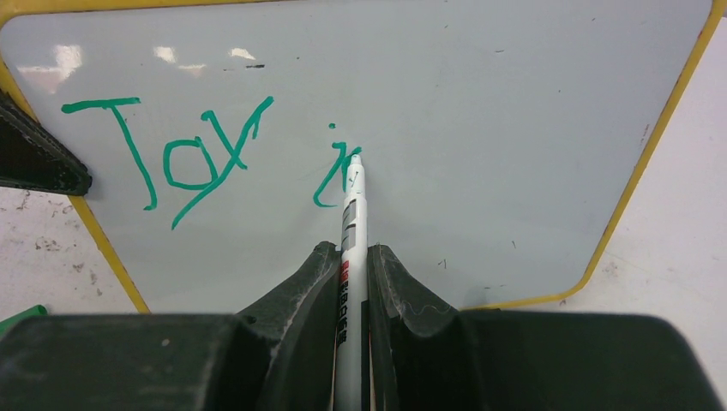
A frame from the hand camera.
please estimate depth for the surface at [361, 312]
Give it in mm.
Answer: 113 millimeters
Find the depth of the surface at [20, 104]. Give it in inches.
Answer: 6 inches
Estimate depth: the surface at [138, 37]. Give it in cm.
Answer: 14 centimeters
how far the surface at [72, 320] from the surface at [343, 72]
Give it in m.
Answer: 0.14 meters
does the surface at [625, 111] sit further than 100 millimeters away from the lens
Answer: yes
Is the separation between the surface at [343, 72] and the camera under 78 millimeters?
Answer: no
